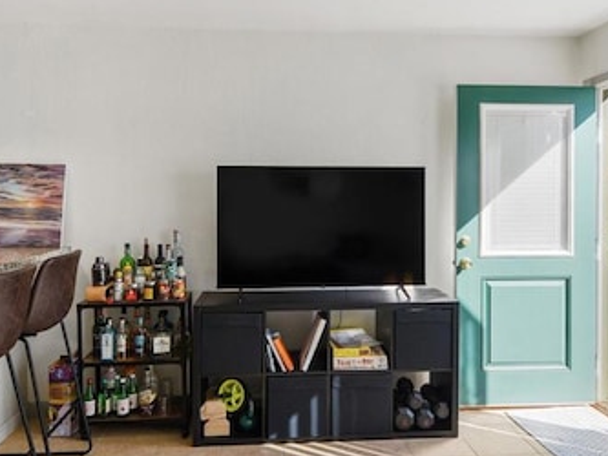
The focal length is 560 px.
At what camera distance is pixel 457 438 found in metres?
3.00

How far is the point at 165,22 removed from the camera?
10.6 feet

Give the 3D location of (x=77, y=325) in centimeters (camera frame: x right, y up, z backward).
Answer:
(-123, -53, -305)

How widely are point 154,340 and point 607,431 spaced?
2.51 m

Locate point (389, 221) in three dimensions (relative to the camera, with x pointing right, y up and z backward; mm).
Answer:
(487, 37, -3160)

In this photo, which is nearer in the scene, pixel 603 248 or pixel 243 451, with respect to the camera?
pixel 243 451

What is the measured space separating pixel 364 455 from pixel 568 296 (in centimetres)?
158

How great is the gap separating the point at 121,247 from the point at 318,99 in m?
1.47

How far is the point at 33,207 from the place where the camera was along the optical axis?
10.6 feet

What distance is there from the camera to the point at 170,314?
3363 mm

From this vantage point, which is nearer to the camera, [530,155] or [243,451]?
[243,451]

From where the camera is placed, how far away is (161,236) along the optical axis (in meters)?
3.33

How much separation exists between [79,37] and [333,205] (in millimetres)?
1793

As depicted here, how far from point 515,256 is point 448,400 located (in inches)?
38.1

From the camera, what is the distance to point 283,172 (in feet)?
10.2

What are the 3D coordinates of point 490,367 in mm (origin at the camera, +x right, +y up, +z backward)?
(1124, -841, -3366)

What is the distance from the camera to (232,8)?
297 cm

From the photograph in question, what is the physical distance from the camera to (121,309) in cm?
324

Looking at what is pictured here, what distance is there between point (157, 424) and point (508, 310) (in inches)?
85.0

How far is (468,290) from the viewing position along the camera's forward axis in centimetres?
336
